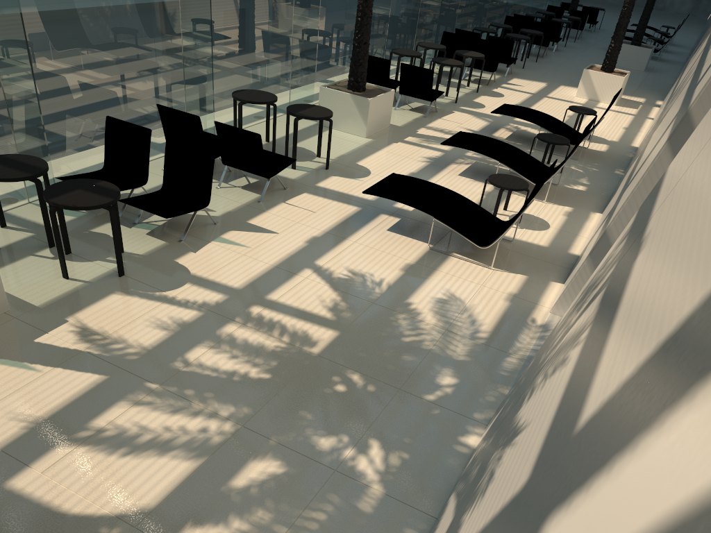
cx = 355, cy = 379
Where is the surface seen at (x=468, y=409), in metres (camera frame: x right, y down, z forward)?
(0.95, 0.25, 5.11)

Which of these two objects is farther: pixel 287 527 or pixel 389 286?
pixel 389 286

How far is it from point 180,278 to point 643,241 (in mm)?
4731

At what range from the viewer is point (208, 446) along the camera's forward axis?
4435mm

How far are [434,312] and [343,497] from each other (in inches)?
107

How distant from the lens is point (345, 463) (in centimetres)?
446

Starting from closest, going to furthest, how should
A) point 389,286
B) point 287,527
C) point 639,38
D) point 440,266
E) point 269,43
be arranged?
point 287,527 < point 389,286 < point 440,266 < point 269,43 < point 639,38

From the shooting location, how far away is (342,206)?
8.16 m

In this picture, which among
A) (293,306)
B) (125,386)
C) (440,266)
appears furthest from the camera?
(440,266)

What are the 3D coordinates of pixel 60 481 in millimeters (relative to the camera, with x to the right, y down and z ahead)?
(-1968, 681, 4033)

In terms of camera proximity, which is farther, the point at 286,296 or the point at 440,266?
the point at 440,266

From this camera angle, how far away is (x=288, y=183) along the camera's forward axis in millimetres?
8583

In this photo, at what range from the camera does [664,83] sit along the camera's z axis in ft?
59.5

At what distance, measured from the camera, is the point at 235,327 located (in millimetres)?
5650

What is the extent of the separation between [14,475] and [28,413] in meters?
0.62

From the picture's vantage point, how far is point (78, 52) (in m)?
7.02

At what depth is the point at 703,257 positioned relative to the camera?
142 cm

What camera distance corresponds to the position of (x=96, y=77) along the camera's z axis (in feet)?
24.1

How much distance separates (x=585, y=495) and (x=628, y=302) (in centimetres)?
111

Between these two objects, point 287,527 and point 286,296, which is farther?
point 286,296

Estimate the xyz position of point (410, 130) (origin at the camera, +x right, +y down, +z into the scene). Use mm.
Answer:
(1017, -4634, 11294)

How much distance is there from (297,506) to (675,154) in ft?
14.4

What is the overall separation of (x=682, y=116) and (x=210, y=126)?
6308mm
